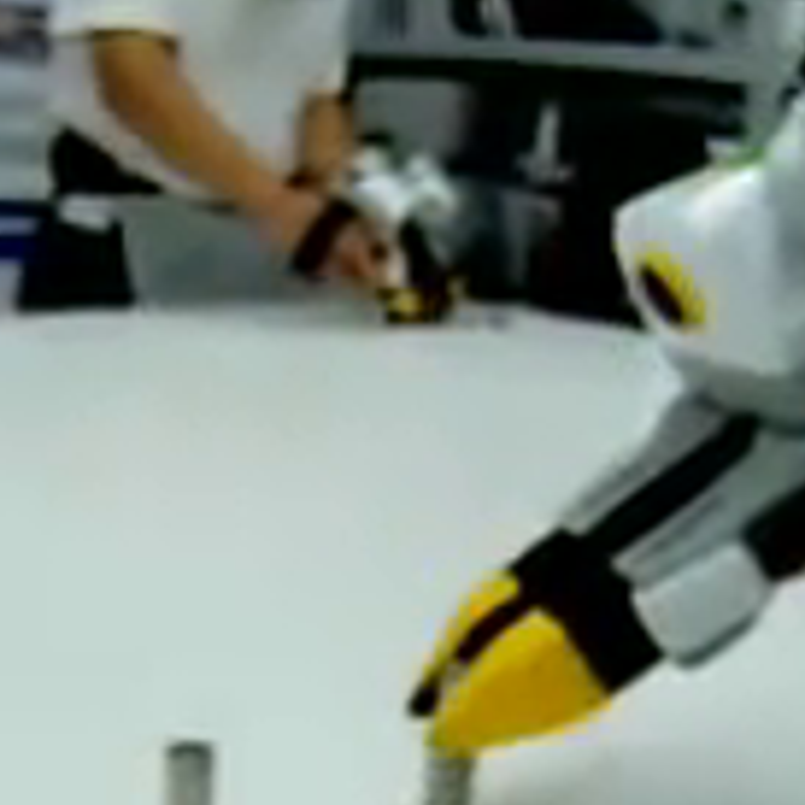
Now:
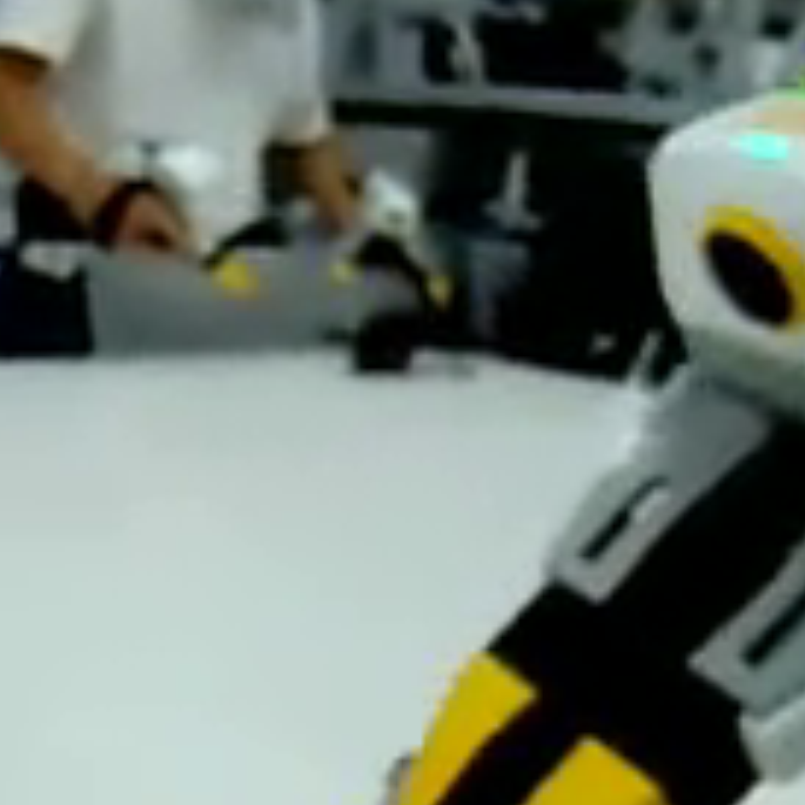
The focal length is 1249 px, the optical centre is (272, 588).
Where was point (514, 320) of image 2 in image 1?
[546, 272]
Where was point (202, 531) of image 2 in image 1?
[245, 471]
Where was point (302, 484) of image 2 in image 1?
[342, 427]
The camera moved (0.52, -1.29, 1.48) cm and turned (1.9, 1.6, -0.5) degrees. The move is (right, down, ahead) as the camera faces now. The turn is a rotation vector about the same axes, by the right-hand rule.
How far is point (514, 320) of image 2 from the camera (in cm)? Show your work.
In image 1: (546, 272)
Lens distortion: too large to triangulate
Estimated depth ≈ 238.2 cm
